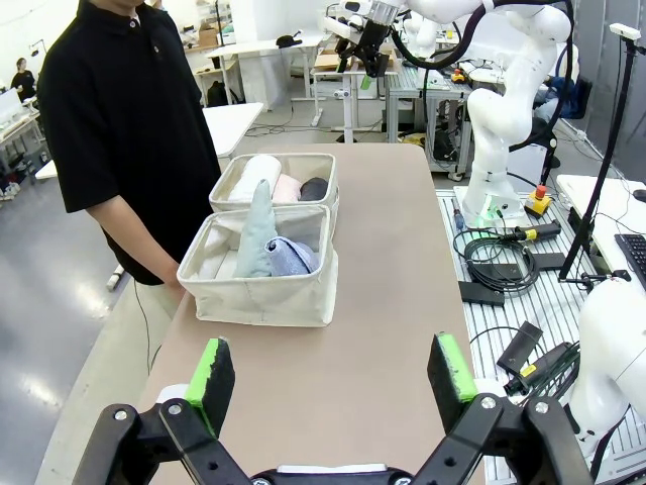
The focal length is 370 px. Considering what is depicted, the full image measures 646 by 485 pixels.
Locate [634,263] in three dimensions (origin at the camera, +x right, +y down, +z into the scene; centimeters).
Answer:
(91.0, 4.8, 78.4)

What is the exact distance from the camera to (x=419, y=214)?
3.050 feet

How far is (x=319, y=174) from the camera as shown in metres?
0.965

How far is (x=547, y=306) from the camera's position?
83.5 cm

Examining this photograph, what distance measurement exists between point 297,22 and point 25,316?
13.778ft

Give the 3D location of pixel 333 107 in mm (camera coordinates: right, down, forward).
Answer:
(141, -1680, 4207)

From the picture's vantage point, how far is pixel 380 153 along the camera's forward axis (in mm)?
1196

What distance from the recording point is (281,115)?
4.150 m

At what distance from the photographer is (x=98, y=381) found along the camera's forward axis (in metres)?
1.544

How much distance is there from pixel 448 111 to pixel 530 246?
6.468ft

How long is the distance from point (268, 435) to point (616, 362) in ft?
1.706

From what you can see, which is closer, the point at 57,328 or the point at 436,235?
the point at 436,235

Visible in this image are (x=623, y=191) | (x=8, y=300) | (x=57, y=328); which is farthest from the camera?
(x=8, y=300)

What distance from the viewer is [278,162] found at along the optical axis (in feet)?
3.139

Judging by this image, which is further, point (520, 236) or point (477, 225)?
point (477, 225)

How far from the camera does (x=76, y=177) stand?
568mm

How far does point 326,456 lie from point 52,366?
1941 mm

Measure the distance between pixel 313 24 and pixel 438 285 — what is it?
4.210m

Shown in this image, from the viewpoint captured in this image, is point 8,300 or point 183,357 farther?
point 8,300

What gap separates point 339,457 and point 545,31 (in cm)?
97.4

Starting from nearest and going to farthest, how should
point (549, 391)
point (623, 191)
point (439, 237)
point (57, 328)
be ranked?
point (549, 391) → point (439, 237) → point (623, 191) → point (57, 328)

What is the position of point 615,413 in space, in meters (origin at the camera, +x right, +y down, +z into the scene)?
(0.434, 0.247, 0.372)

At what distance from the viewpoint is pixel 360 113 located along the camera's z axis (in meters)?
3.853
